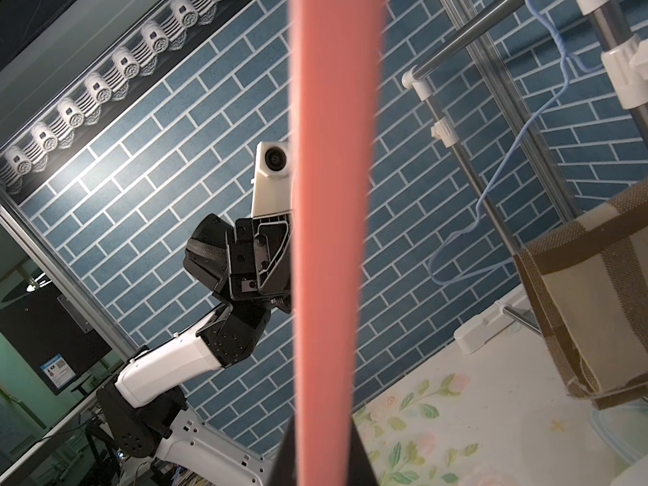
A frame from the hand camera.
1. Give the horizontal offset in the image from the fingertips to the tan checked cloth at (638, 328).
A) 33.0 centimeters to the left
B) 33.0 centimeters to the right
B) 33.0 centimeters to the right
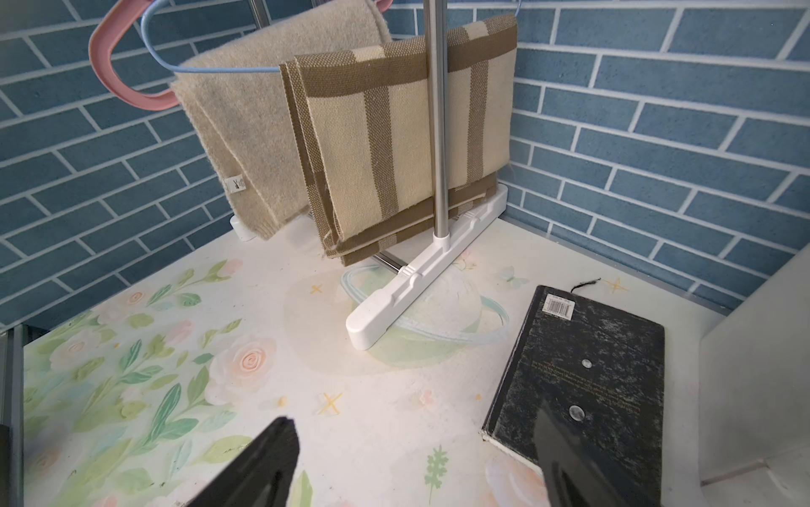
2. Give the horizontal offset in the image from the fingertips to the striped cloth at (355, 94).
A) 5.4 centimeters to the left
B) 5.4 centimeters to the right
A) 5.4 centimeters to the left
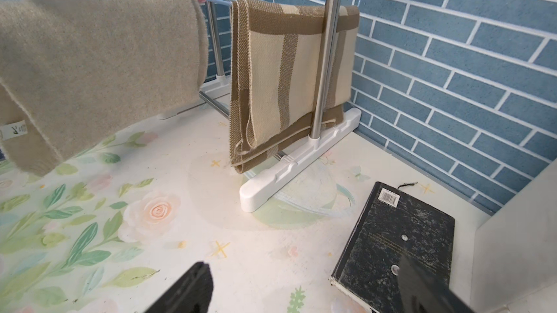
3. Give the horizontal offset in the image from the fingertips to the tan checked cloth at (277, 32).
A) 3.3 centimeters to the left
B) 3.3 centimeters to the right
A) 3.3 centimeters to the left
